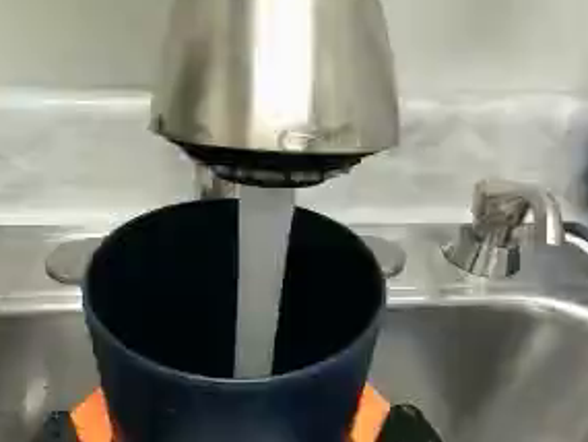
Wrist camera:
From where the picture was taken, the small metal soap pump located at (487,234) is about 388 mm away.
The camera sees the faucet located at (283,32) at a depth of 97 mm.
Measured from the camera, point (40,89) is 378 mm away.
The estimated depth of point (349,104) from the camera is 97 mm.
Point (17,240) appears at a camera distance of 360 mm.
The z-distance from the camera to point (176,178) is 409 mm.
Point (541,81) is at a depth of 465 mm.
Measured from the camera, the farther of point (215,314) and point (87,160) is point (87,160).
